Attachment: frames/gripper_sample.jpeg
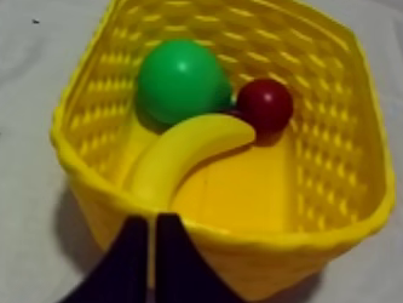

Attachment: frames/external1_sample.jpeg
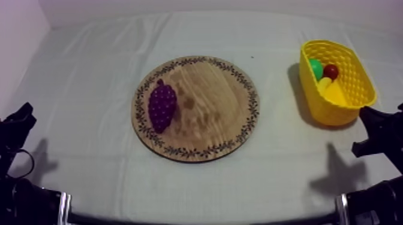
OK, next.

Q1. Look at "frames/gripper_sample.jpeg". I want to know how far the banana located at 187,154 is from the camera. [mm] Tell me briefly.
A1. About 323 millimetres.

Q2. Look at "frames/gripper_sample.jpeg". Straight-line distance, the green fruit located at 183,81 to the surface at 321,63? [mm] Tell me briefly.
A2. About 112 millimetres, straight-line.

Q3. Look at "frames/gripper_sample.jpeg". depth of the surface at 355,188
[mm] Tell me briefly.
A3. About 278 millimetres from the camera.

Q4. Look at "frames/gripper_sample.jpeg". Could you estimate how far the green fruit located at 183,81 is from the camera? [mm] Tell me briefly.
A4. Approximately 339 millimetres.

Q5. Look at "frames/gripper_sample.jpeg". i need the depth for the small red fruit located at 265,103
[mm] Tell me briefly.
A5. About 363 millimetres.

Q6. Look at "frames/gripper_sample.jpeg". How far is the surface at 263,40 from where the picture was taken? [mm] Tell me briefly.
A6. Looks like 373 millimetres.

